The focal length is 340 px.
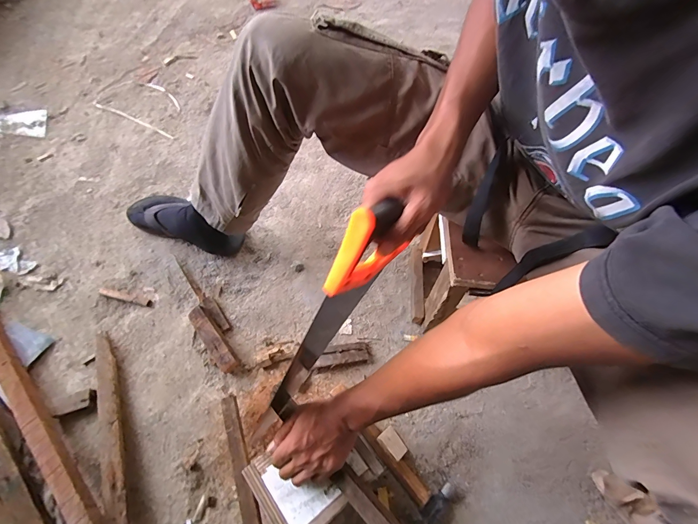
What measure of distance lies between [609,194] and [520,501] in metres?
0.536

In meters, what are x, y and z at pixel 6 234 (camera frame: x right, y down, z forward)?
(-0.783, -0.062, 0.773)

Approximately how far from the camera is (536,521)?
52.3 cm

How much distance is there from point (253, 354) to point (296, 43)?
1.721 ft

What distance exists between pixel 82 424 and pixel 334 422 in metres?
0.466

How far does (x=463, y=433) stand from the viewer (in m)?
0.594

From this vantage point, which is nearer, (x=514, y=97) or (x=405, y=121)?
(x=514, y=97)

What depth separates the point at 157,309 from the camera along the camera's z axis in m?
0.697

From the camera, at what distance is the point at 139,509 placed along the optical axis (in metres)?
0.528

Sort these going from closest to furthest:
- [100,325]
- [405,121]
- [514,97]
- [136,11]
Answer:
[514,97], [405,121], [100,325], [136,11]

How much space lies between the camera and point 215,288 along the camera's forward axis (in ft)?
2.381

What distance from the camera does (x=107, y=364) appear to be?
2.006ft

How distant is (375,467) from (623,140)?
0.478 m

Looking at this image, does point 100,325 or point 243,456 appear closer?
point 243,456

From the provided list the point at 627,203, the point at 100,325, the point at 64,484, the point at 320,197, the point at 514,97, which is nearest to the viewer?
the point at 627,203

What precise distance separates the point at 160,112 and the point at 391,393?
3.494ft

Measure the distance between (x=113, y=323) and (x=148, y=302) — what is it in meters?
0.074

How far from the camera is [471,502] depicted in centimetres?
54.1

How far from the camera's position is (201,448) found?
569 mm

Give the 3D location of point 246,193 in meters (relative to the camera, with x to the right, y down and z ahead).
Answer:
(-0.167, -0.112, 0.550)

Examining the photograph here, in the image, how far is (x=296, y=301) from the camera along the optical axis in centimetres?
71.7

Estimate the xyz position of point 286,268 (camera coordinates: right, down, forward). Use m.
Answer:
(-0.139, 0.014, 0.756)

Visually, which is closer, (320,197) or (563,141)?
(563,141)
